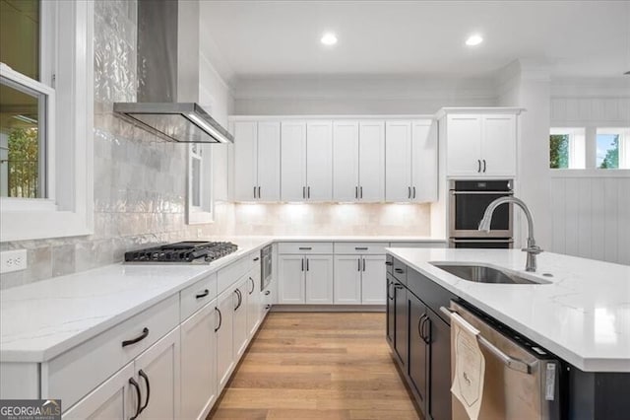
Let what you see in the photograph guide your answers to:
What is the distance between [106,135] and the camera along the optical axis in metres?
1.96

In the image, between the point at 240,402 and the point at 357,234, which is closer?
the point at 240,402

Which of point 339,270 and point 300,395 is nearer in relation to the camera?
point 300,395

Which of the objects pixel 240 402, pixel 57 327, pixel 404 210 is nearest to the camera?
pixel 57 327

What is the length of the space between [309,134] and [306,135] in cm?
4

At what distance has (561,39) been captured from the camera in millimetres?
3820

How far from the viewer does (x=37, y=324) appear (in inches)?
37.4

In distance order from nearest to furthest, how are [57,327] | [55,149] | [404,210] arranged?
[57,327]
[55,149]
[404,210]

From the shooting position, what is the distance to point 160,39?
2.32m

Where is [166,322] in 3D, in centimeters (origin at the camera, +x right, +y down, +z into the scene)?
(-61, 46, 140)

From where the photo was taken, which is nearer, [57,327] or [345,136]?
[57,327]

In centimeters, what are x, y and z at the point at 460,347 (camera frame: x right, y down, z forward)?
(56, 53, 131)

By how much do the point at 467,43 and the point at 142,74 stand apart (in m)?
3.46

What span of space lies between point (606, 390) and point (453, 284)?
0.71 metres

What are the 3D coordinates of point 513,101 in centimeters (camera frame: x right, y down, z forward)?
(263, -144, 450)

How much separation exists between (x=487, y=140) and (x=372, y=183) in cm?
154

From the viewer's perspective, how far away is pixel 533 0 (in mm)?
3137

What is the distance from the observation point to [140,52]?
2309 mm

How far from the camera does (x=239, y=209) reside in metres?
5.05

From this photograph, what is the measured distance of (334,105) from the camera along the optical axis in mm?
4996

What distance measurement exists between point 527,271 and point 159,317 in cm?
177

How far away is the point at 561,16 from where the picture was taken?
3.38 m

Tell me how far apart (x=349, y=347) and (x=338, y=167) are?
239cm
